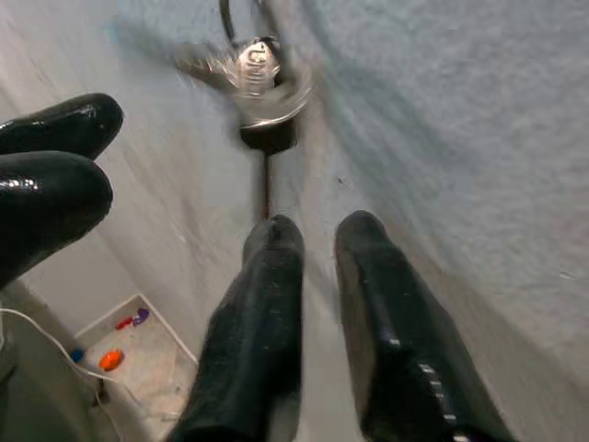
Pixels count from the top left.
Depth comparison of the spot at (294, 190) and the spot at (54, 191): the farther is the spot at (294, 190).
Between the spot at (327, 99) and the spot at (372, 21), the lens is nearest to the spot at (372, 21).
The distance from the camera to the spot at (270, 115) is 113 mm.
